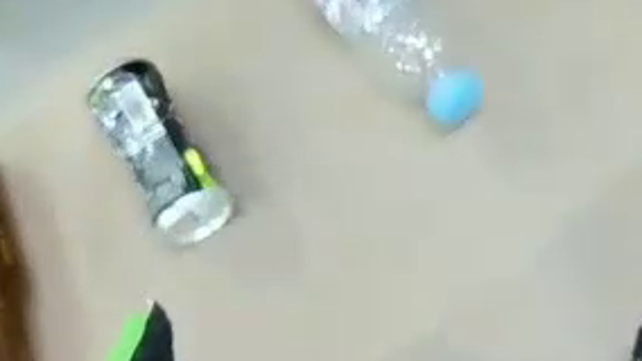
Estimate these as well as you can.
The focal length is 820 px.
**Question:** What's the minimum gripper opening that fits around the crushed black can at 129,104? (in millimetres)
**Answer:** About 38 millimetres.

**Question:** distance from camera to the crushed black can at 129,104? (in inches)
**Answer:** About 19.5 inches.

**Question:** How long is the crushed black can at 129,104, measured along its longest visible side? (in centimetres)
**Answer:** About 12.1 centimetres.

